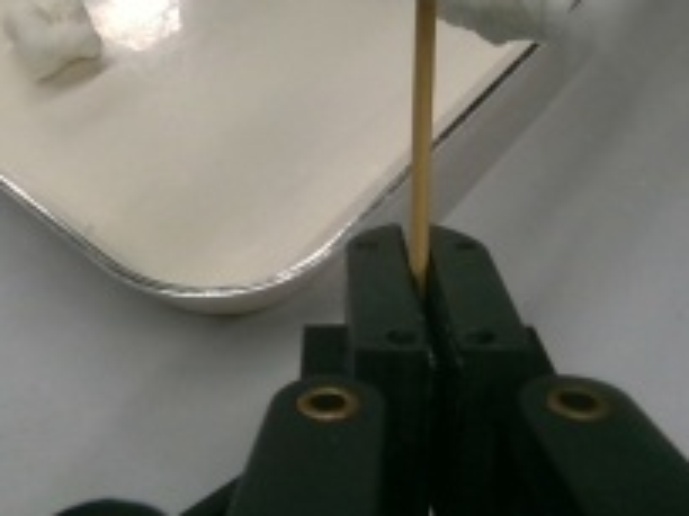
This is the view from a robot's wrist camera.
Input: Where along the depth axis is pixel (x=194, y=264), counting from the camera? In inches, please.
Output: 6.0 inches.
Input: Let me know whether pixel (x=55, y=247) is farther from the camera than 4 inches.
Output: Yes.
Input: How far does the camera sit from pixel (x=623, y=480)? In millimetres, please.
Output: 60 millimetres.
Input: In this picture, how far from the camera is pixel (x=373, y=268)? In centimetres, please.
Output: 9.6 centimetres.
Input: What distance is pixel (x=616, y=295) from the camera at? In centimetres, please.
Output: 15.1 centimetres.
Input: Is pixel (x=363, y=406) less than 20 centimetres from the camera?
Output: Yes.
